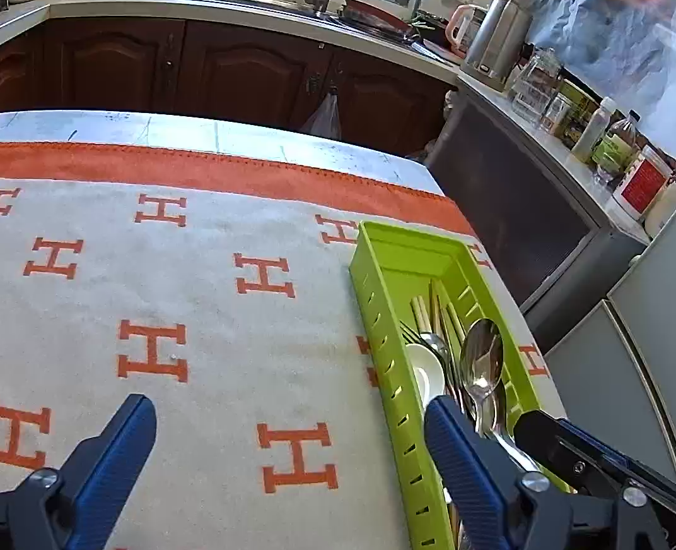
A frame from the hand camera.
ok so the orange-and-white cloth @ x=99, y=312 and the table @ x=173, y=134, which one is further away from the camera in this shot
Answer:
the table
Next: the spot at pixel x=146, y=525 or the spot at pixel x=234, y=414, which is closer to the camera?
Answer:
the spot at pixel x=146, y=525
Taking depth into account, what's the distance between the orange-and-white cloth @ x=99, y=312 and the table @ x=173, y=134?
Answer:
11.4 inches
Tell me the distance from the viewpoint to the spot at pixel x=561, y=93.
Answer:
33.7 inches
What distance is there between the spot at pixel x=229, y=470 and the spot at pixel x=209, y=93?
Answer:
36.3 inches
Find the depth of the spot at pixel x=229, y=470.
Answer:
7.8 inches
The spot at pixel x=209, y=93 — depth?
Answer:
34.3 inches
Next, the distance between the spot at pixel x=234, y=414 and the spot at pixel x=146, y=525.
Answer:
3.5 inches
